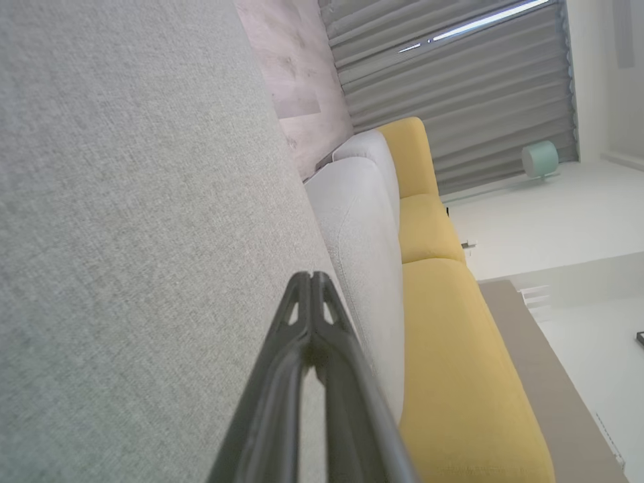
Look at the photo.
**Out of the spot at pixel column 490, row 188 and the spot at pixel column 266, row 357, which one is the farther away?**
spot at pixel column 490, row 188

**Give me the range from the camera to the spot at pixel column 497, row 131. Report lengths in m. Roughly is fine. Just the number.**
3.4

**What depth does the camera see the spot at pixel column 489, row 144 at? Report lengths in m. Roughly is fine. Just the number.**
3.4

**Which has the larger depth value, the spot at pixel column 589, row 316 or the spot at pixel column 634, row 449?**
spot at pixel column 589, row 316

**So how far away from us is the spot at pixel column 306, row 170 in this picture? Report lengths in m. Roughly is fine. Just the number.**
1.7

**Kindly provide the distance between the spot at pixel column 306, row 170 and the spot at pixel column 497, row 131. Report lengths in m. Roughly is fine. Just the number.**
2.6

